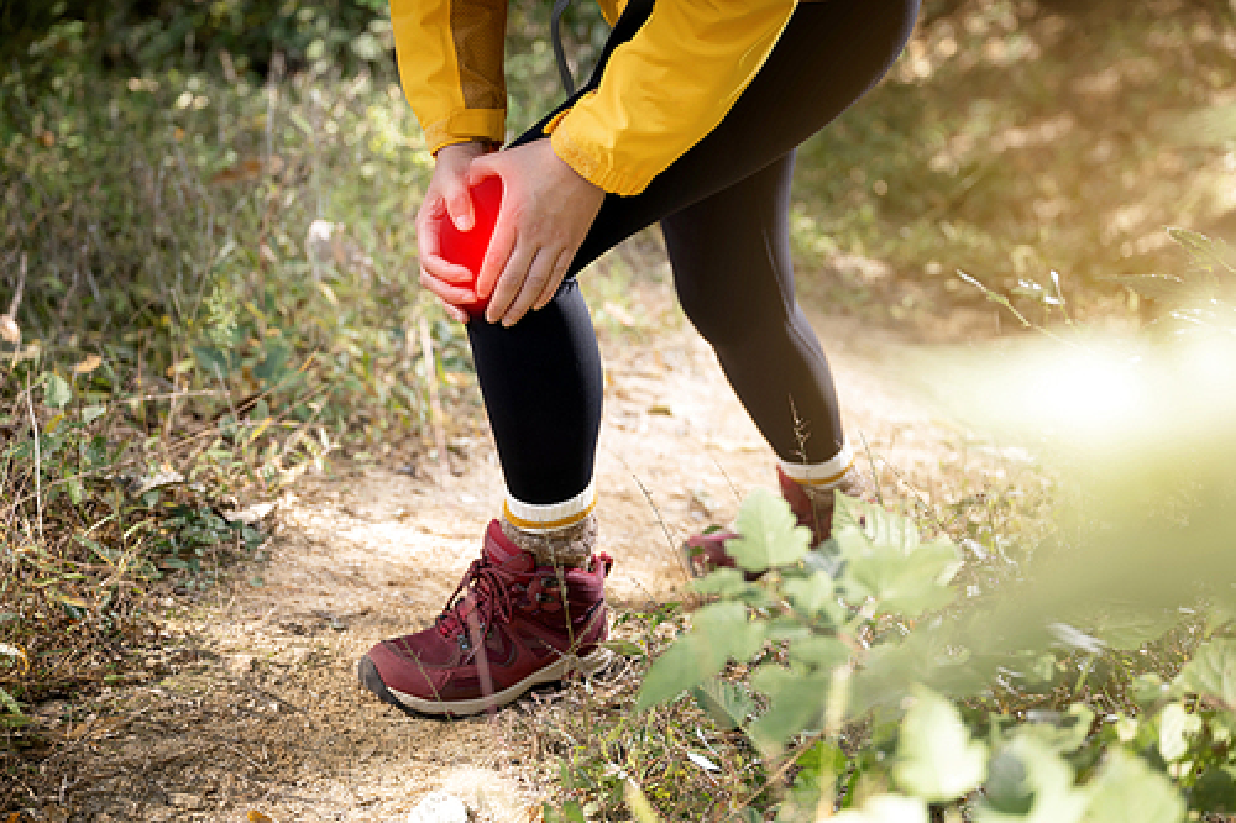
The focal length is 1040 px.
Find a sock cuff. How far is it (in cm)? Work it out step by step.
Position in the image: (550, 512)
Opposite edges: (505, 517), (594, 505)
Apparent size = sqrt((594 - 505)**2 + (517 - 505)**2) = 90 px
Real size ~ 9.2 cm
Distance = focal length * real size / apparent size = 1040 * 9.2 / 90 = 106.3 cm
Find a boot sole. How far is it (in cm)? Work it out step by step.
Position in the image: (480, 703)
Opposite edges: (379, 698), (609, 663)
Apparent size = sqrt((609 - 379)**2 + (698 - 663)**2) = 233 px
Real size ~ 25.2 cm
Distance = focal length * real size / apparent size = 1040 * 25.2 / 233 = 112.5 cm
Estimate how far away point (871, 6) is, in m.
1.012
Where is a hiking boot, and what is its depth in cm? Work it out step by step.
Position in the image: (498, 636)
Opposite edges: (374, 693), (611, 564)
Apparent size = sqrt((611 - 374)**2 + (693 - 564)**2) = 270 px
Real size ~ 28.4 cm
Distance = focal length * real size / apparent size = 1040 * 28.4 / 270 = 109.4 cm
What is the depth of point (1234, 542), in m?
0.605
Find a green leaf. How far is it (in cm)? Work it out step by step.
Position in the image: (938, 750)
Opposite edges: (918, 685), (950, 799)
Apparent size = sqrt((950 - 918)**2 + (799 - 685)**2) = 118 px
Real size ~ 6.7 cm
Distance = focal length * real size / apparent size = 1040 * 6.7 / 118 = 59.1 cm
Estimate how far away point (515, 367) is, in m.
1.003
